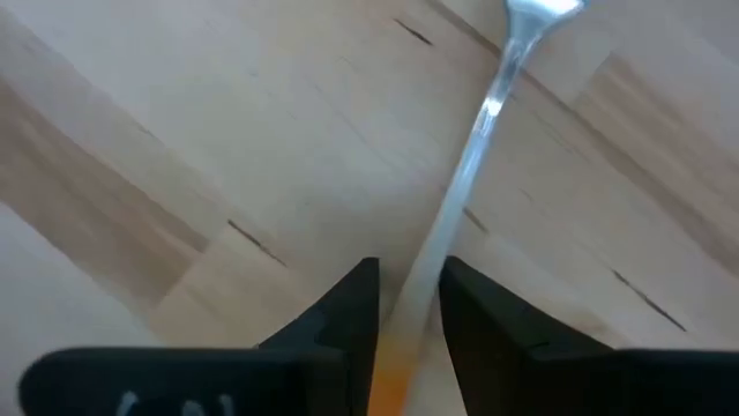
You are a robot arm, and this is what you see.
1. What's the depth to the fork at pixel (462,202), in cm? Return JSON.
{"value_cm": 10.6}
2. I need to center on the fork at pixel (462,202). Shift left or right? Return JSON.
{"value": "right"}
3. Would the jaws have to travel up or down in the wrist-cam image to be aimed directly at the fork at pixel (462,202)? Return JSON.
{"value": "up"}
